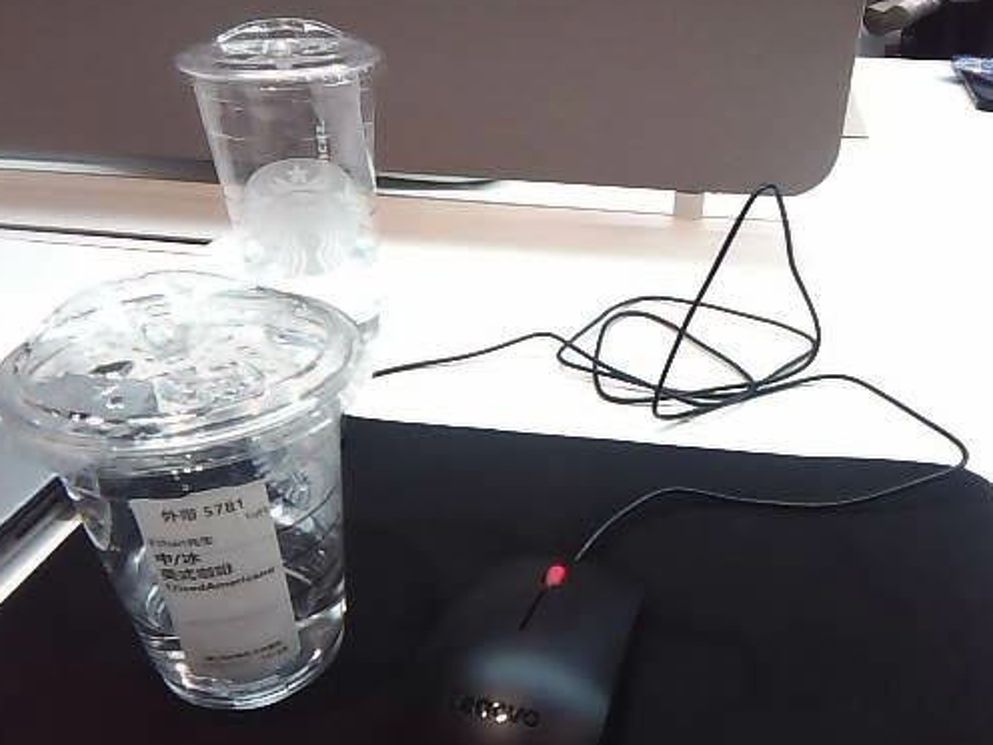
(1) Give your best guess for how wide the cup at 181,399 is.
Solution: 80 millimetres
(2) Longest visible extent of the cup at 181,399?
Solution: 125 millimetres
